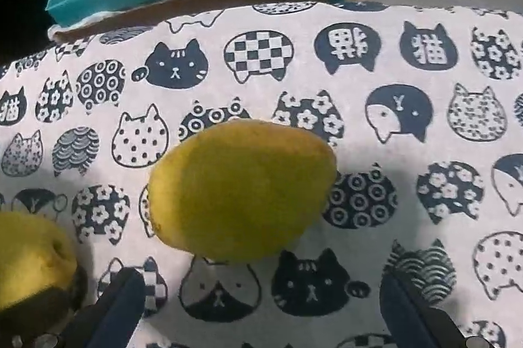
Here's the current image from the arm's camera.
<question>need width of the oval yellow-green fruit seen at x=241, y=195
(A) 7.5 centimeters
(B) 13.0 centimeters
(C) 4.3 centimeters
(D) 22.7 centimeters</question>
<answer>A</answer>
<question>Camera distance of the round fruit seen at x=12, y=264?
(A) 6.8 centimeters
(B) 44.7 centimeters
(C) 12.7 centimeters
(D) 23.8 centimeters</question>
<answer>C</answer>
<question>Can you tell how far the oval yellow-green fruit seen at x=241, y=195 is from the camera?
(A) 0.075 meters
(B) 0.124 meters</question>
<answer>B</answer>
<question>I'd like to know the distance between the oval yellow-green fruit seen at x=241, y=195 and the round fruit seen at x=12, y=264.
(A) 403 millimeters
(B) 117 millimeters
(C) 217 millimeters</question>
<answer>B</answer>
